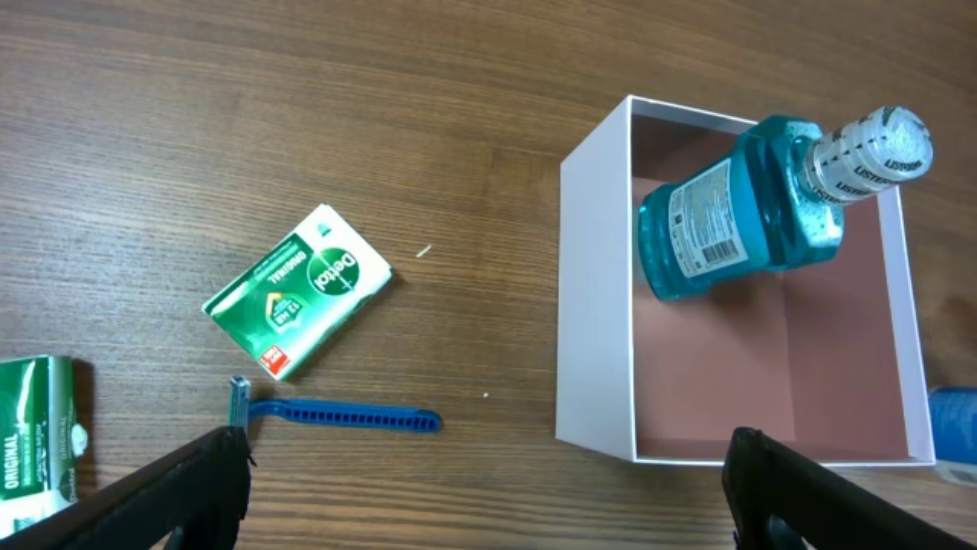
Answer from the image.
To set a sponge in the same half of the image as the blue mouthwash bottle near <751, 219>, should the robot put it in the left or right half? right
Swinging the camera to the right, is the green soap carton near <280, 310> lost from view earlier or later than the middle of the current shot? earlier
